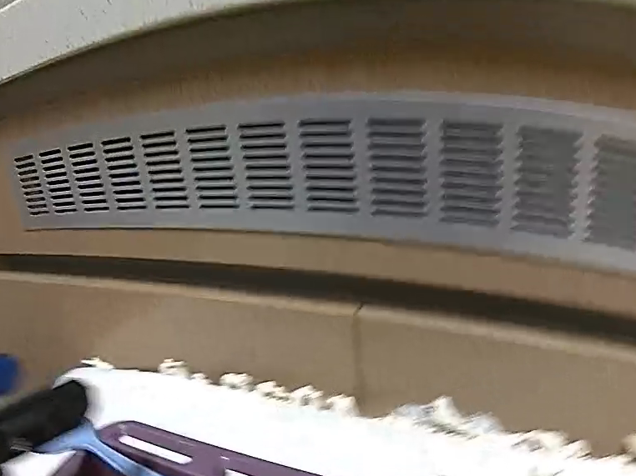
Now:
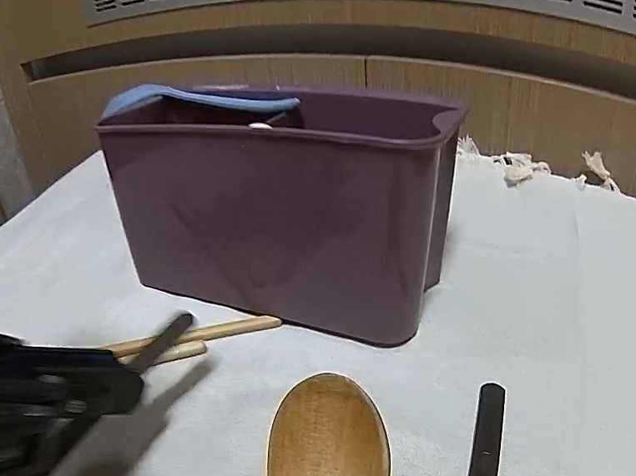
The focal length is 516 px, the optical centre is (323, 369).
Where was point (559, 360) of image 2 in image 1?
out of view
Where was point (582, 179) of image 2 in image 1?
[624, 459]
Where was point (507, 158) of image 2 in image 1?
[533, 440]
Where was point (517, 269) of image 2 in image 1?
out of view
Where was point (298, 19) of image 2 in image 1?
[264, 260]
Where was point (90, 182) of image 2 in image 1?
hidden
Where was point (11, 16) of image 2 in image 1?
out of view
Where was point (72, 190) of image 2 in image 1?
hidden
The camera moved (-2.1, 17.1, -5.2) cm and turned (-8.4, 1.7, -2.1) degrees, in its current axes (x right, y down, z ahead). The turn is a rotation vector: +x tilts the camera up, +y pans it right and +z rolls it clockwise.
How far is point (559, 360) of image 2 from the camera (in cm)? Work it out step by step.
In image 1: out of view, so can't triangulate
Estimated depth ≈ 24.4 cm
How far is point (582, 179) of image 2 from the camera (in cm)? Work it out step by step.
In image 1: (624, 459)
Lens distortion: too large to triangulate
Estimated depth ≈ 34.7 cm
